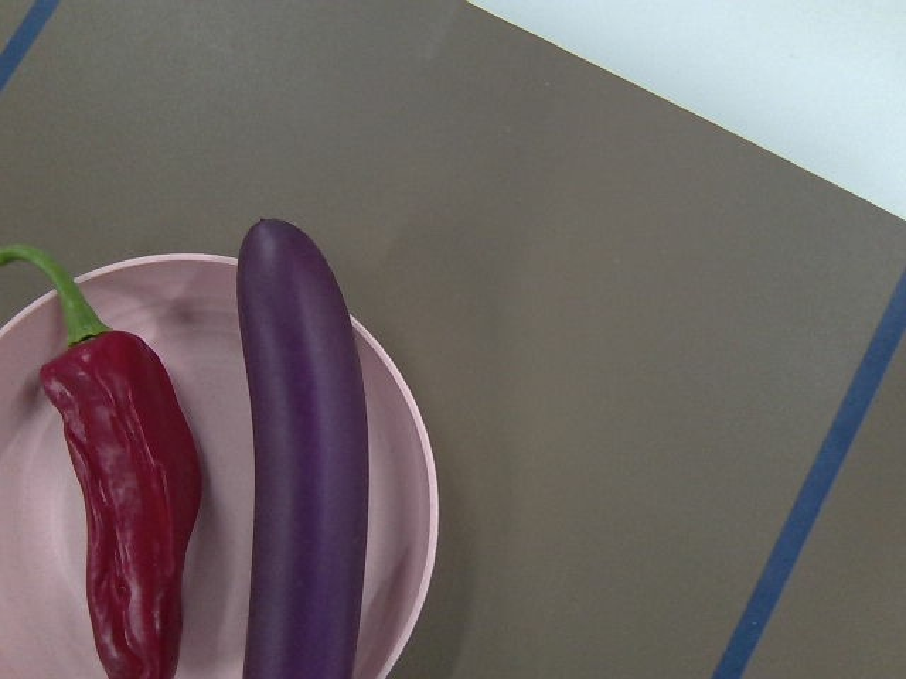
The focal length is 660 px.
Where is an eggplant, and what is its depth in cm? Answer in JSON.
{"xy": [303, 371], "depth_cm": 22.1}
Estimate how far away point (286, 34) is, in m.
0.300
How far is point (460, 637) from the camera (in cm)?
26.6
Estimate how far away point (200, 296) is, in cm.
27.3
